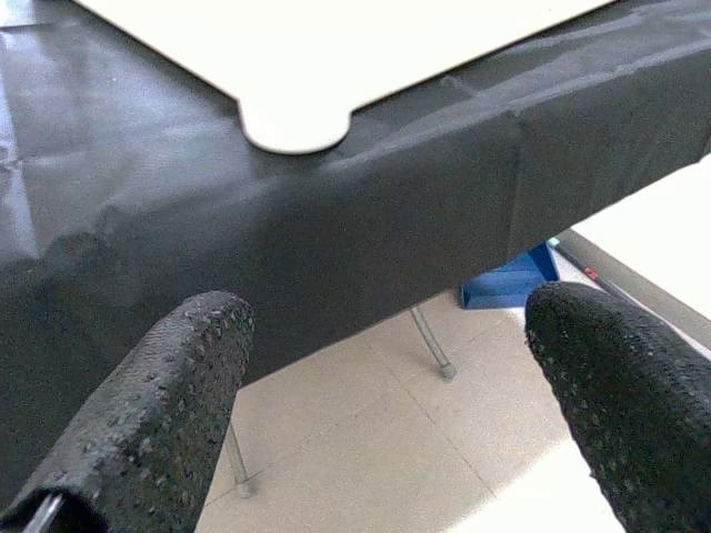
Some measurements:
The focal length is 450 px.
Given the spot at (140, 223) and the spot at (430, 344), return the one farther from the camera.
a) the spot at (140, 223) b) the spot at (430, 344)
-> b
